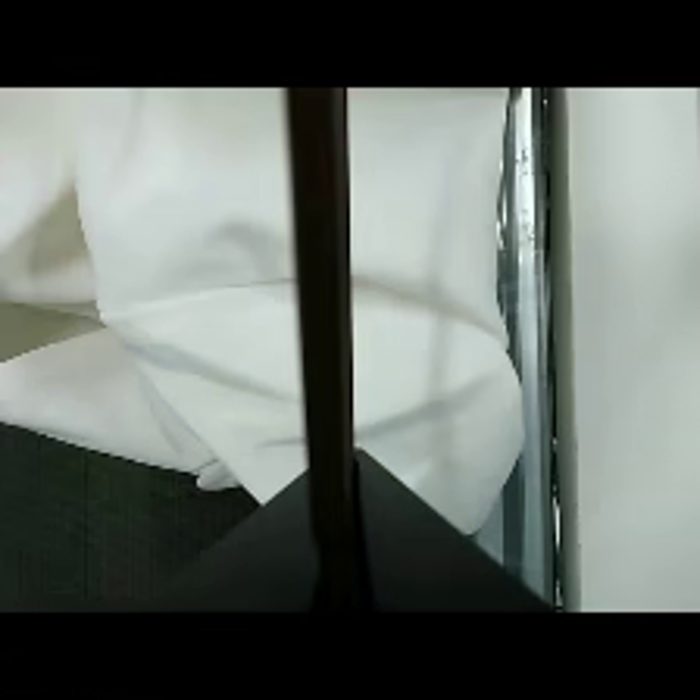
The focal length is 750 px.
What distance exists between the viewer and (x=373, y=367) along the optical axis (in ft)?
0.94

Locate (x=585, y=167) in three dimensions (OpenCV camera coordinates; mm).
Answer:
(107, -80, 309)

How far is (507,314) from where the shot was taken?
0.992 feet

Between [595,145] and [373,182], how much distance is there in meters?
0.10

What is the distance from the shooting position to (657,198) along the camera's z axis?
0.31 m

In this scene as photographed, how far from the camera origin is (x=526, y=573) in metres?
0.30

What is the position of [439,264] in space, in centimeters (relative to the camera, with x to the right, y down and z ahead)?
(4.4, -3.8, 29.3)

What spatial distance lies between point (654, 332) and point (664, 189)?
0.199 feet

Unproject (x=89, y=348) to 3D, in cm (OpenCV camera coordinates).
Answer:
(-9.4, -0.5, 29.7)

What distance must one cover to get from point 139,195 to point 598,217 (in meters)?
0.18

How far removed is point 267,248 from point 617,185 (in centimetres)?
14.7

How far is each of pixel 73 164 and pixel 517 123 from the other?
6.90 inches

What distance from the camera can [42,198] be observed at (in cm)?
28.0

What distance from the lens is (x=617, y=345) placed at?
30.8cm

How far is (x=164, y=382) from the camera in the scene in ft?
0.95

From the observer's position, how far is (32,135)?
281mm

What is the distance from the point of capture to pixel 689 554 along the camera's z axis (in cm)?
30.8

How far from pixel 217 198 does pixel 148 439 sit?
0.322 ft
